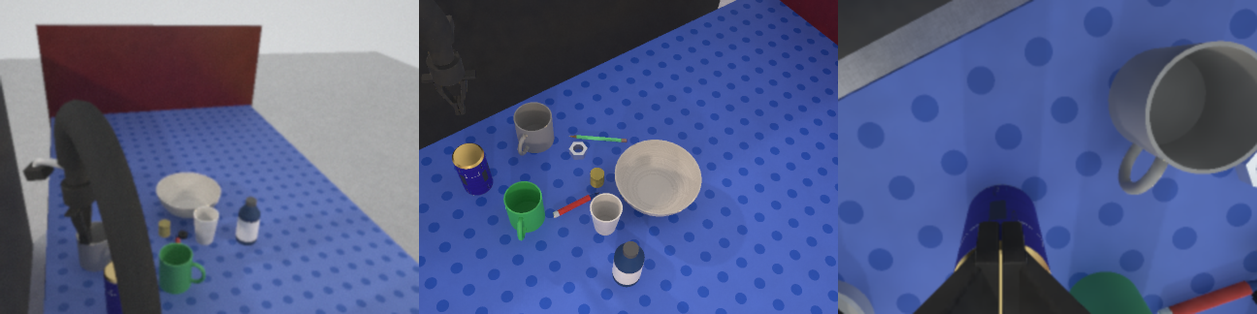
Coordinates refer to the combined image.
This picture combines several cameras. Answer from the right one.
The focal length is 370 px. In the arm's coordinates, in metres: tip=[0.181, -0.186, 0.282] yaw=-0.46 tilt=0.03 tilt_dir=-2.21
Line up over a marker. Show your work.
Marker: at (1210, 299)
Where the gripper would land: (1000, 148)
Gap right in the image: about 0.209 m
Gap up in the image: about -0.153 m
Image right, in the arm's axes = (cos(yaw), sin(yaw)) = (cos(-0.46), sin(-0.46)) = (0.896, -0.444)
Image up, in the arm's axes = (-sin(yaw), cos(yaw)) = (0.444, 0.896)
Move = gap right * image right + gap up * image up = 0.209 * (0.896, -0.444) + (-0.153) * (0.444, 0.896) = (0.119, -0.230) m
New position = tip + move = (0.181, -0.186) + (0.119, -0.230) = (0.300, -0.416) m
Length of the move = sqrt(0.119^2 + (-0.230)^2) = 0.259 m
Already lined up (within 0.02 m)? 0.259 >= 0.02, so no
